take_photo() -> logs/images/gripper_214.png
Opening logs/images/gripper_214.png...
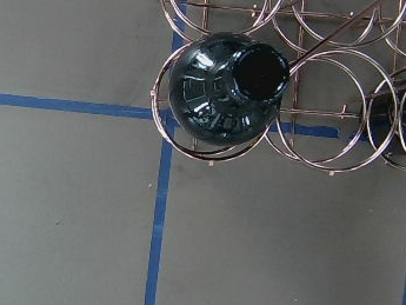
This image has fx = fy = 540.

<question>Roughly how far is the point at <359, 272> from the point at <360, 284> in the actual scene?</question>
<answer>0.011 metres.</answer>
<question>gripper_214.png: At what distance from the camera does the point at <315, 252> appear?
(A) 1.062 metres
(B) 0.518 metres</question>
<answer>B</answer>
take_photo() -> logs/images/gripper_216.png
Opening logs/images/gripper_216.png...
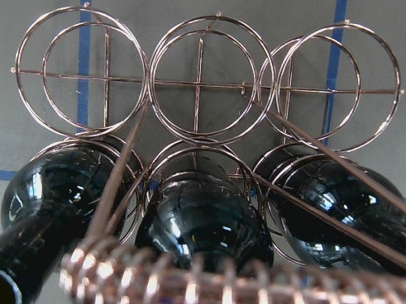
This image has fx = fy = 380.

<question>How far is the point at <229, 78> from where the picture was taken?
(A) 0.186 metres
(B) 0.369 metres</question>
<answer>B</answer>
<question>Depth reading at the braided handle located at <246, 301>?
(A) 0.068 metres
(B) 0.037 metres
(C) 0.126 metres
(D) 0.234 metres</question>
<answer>A</answer>
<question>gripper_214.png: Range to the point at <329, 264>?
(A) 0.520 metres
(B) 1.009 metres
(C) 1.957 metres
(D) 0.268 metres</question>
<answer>A</answer>
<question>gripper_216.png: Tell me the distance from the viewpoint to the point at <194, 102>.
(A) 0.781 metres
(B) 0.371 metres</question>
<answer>B</answer>
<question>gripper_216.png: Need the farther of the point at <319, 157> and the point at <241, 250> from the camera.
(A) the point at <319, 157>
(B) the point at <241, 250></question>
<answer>A</answer>
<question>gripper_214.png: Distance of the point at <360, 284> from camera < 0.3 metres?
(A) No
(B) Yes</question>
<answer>A</answer>
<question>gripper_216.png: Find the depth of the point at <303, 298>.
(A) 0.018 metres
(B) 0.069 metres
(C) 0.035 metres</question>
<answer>B</answer>
